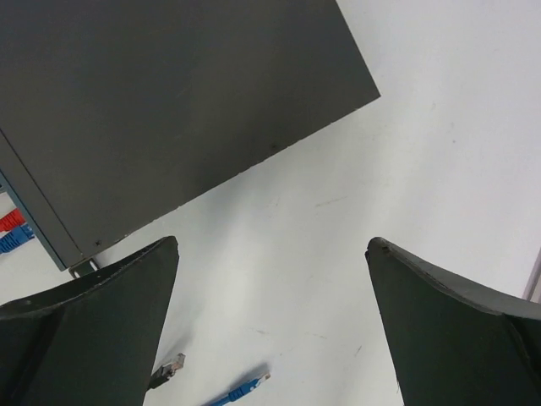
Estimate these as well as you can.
Does the red plug @ 12,220 appear on the left or right relative to the tool tip?
Left
How far forward is the red plug @ 12,220, measured from the fingertips along where the gripper points, in centimetres?
6.6cm
